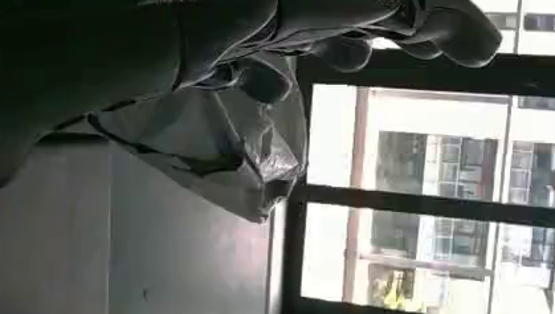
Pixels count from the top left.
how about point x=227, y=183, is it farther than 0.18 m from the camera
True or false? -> true
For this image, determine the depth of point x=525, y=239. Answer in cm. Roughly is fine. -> That's 193 cm.
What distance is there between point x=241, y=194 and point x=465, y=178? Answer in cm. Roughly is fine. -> Around 191 cm, point to point.
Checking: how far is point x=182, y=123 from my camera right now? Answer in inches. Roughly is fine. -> About 9 in.
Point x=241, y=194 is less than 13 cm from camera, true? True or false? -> false
